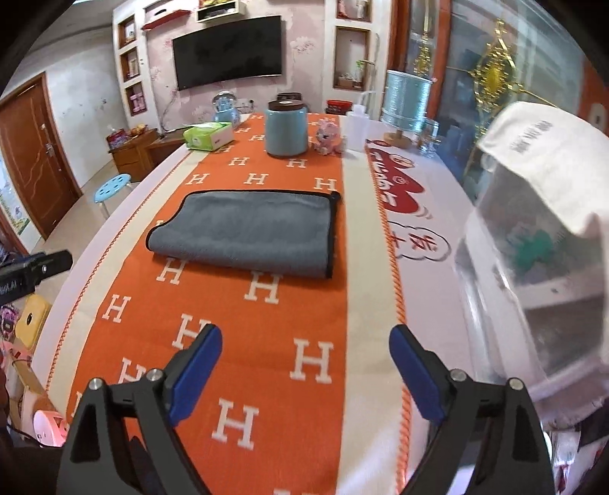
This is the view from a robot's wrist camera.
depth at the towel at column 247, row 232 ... 0.342 meters.
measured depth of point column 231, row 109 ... 0.692 meters.
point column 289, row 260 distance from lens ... 0.296 meters.
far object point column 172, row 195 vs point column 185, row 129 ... Point column 185, row 129.
